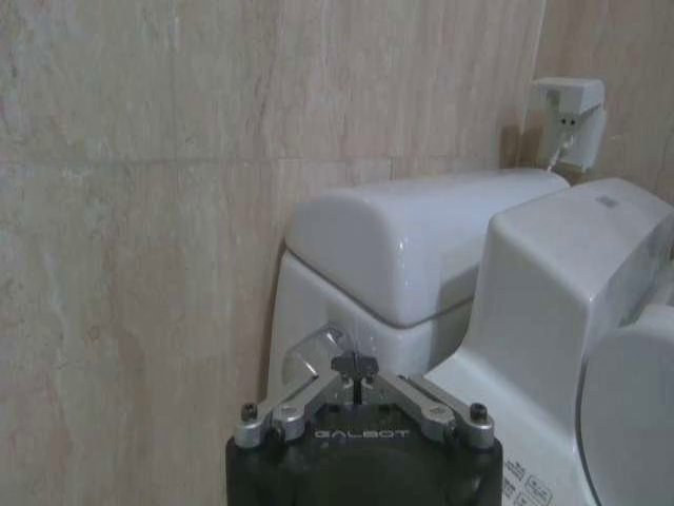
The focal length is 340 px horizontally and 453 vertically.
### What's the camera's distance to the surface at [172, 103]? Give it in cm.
26.7 centimeters

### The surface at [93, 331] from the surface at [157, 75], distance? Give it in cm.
15.5 centimeters

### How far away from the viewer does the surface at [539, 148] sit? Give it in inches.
29.0 inches

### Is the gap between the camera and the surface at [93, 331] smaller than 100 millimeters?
no

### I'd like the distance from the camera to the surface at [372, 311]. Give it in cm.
26.1 centimeters

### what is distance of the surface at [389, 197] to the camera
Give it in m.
0.275 meters

